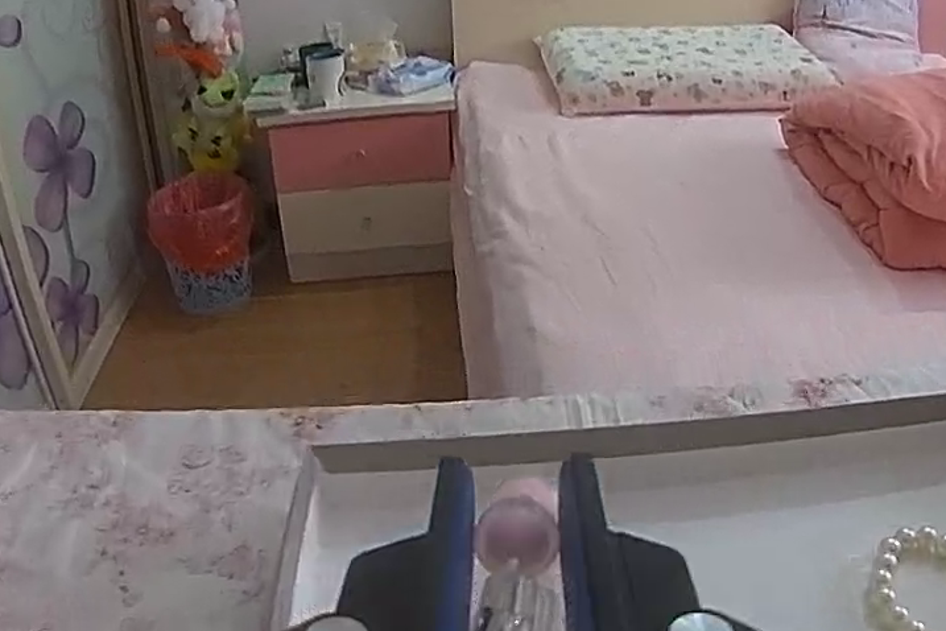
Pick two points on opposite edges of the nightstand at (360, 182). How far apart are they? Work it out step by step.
Real span ~ 45.2 cm
Edge pixels: (355, 92), (367, 275)
Apparent span = sqrt((367 - 355)**2 + (275 - 92)**2) = 183 px
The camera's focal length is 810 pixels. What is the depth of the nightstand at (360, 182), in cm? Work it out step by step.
Distance from the camera = focal length * real span / apparent span = 810 * 45.2 / 183 = 200.1 cm
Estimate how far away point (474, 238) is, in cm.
139.2
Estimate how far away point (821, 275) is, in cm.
112.1
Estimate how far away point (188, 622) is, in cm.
26.9
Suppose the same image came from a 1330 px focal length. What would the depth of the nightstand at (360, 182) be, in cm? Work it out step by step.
Distance from the camera = focal length * real span / apparent span = 1330 * 45.2 / 183 = 328.5 cm
